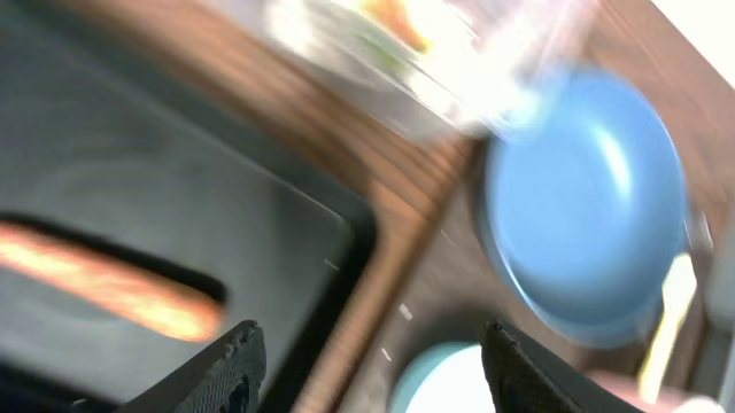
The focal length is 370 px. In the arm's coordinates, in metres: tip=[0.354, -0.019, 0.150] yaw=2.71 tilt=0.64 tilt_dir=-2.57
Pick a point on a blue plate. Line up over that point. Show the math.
Blue plate: at (586, 188)
Spot straight below the gripper: (278, 274)
Offset right in the picture ≈ 0.267 m
Offset up in the picture ≈ 0.070 m
Picture right, in the arm's axes = (cos(yaw), sin(yaw)) = (cos(2.71), sin(2.71)) = (-0.908, 0.418)
Picture up, in the arm's axes = (-sin(yaw), cos(yaw)) = (-0.418, -0.908)
Move = offset right × picture right + offset up × picture up = 0.267 × (-0.908, 0.418) + 0.070 × (-0.418, -0.908) = (-0.272, 0.048) m
Target = tip + move = (0.354, -0.019) + (-0.272, 0.048) = (0.082, 0.029) m
Length of the move = √((-0.272)² + 0.048²) = 0.276 m
Lined up already (within 0.02 m)? 0.276 ≥ 0.02, so no
